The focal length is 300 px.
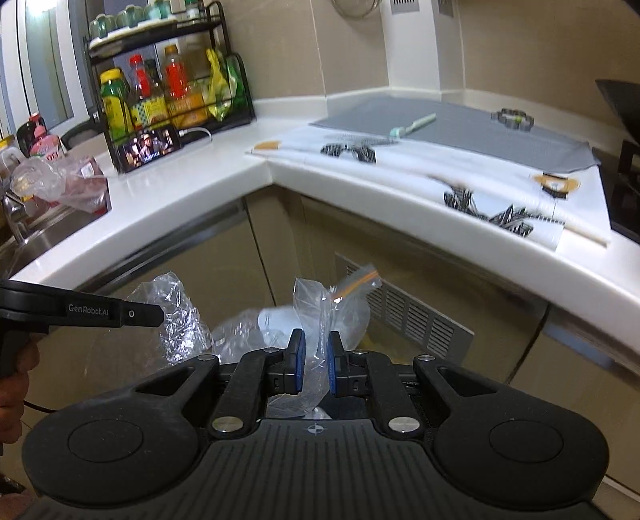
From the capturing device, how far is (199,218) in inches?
15.15

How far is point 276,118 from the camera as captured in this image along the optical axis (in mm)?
707

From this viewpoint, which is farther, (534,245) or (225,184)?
(225,184)

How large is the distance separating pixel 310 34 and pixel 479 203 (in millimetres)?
532

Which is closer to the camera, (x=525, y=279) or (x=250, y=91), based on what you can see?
(x=525, y=279)

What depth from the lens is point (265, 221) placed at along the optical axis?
1.493 ft

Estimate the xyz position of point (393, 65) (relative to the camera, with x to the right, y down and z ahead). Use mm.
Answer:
(179, -515, 606)

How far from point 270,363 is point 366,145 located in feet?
1.043

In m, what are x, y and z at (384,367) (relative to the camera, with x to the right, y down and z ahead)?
(0.019, 0.029, 0.088)

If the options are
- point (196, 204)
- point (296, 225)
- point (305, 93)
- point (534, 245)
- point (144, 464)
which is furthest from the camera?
point (305, 93)

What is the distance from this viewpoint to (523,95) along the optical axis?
51.0 cm

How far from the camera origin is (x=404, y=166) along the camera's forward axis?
0.289m

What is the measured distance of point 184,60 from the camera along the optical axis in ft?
2.079

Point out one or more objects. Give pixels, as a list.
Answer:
- steel sink (40,240)

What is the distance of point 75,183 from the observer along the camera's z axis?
499 millimetres

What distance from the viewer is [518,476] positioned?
0.117ft

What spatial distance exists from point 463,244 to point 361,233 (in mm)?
155

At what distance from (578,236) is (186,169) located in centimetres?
56.1
